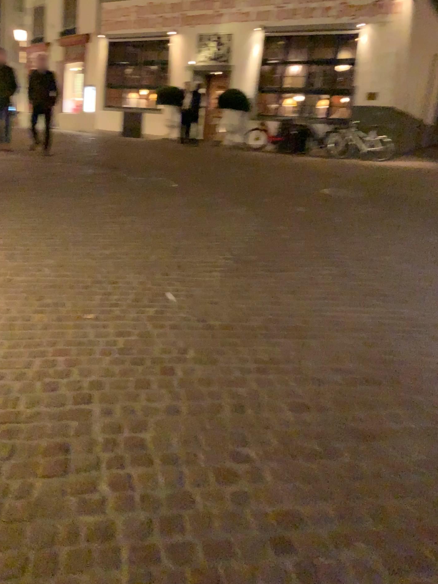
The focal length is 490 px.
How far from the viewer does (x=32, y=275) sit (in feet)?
12.0

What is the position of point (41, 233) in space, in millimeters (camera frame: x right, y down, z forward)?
(-1661, -550, 4616)

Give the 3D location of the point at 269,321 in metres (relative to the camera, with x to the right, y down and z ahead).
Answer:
(0.33, 0.20, 3.26)

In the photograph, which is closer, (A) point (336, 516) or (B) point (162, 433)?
(A) point (336, 516)

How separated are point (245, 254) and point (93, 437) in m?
2.84

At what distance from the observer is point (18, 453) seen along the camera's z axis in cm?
190

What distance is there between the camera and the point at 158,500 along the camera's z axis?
1.73m

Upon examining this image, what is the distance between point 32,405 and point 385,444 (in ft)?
5.12

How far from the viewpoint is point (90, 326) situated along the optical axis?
297 centimetres

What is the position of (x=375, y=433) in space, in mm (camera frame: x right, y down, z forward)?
(706, 633, 2223)

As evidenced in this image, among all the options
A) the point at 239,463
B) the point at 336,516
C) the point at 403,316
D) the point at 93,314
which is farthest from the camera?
the point at 403,316

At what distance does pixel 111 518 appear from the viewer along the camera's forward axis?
1642 mm

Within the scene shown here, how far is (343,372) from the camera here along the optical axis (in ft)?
8.93

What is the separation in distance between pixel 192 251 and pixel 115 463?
2796 millimetres

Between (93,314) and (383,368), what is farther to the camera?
(93,314)

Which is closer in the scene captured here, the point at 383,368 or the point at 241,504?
the point at 241,504

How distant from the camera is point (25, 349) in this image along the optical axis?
8.75 feet

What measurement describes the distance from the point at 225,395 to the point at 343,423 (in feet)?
1.86

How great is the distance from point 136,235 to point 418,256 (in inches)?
111

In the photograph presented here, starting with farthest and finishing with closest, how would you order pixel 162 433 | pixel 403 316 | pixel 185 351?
pixel 403 316 > pixel 185 351 > pixel 162 433

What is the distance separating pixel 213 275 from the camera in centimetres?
398

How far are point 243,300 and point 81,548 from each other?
2232 mm

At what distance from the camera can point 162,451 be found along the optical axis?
1.97m
